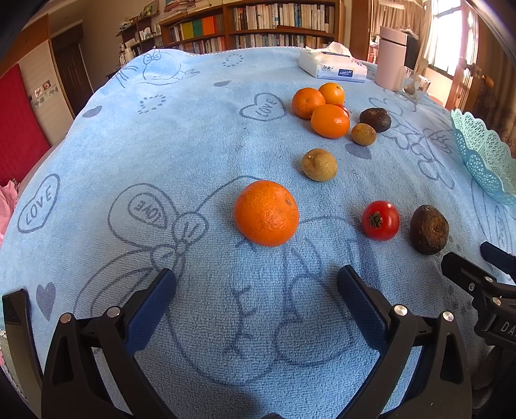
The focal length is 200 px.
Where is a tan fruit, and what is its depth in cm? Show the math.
Position in the image: (318, 163)
Endpoints: (307, 152), (332, 178)
Apparent size = sqrt((332 - 307)^2 + (178 - 152)^2) = 36 px
Physical size: about 2.7 cm
Distance = focal length * physical size / apparent size = 200 * 2.7 / 36 = 15.0 cm
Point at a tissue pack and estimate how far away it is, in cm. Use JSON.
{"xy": [332, 63], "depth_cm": 27.8}
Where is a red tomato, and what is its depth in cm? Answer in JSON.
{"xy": [380, 217], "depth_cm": 10.7}
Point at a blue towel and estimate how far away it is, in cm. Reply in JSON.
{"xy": [258, 333], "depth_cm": 9.0}
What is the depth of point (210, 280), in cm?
10.8
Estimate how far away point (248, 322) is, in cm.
9.3
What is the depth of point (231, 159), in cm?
17.0
